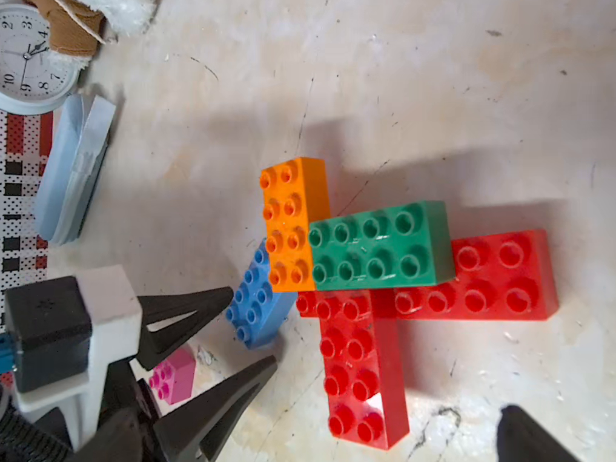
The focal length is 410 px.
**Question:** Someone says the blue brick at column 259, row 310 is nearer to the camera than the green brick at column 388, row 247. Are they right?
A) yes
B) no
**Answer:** B) no

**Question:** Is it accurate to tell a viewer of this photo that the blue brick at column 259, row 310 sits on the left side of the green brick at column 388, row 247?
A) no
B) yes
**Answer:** B) yes

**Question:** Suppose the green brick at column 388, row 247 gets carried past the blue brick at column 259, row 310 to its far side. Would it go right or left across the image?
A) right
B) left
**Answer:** B) left

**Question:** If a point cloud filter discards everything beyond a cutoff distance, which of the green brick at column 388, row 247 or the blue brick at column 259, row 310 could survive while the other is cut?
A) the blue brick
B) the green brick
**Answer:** B) the green brick

